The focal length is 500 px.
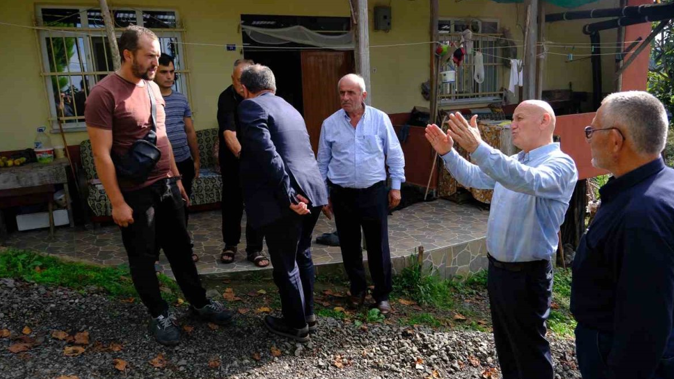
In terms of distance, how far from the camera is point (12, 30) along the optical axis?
6097 millimetres

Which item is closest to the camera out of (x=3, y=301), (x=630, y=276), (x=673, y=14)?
(x=630, y=276)

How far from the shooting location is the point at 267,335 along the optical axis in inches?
147

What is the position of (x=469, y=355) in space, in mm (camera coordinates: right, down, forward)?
(1032, 1292, 3869)

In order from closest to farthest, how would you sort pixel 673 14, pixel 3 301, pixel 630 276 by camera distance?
pixel 630 276, pixel 3 301, pixel 673 14

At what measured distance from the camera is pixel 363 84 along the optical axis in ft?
13.3

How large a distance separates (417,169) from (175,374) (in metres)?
5.39

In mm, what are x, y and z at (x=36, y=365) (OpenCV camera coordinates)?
(-1919, 1126, 3196)

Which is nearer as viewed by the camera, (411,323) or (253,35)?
(411,323)

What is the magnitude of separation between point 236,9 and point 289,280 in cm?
529

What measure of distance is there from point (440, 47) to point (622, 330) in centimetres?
606

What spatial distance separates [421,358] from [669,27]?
9.52m

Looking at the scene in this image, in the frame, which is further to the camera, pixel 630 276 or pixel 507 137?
pixel 507 137

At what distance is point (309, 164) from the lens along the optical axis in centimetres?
351

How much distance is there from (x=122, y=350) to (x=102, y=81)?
5.88 ft

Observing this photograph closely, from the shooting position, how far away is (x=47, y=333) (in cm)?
353

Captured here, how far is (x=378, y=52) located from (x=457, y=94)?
1.93 metres

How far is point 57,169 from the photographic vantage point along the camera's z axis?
592 centimetres

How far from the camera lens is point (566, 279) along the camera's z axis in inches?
256

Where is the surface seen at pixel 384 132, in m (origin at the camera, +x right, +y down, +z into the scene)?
(0.40, -0.48, 4.19)

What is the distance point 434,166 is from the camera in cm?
747

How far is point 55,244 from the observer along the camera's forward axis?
5579 mm

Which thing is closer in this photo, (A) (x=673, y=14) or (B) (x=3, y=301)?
(B) (x=3, y=301)
